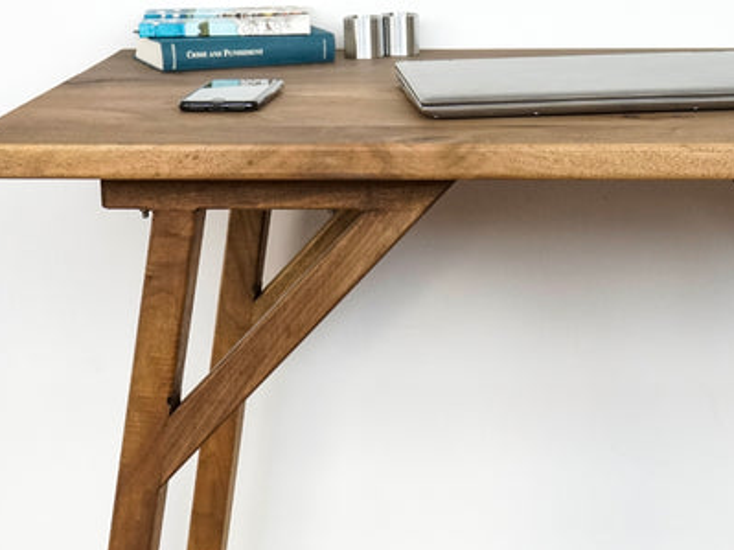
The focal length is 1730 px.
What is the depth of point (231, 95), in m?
1.558
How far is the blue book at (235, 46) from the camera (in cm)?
177.6
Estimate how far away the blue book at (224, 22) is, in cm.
177.5
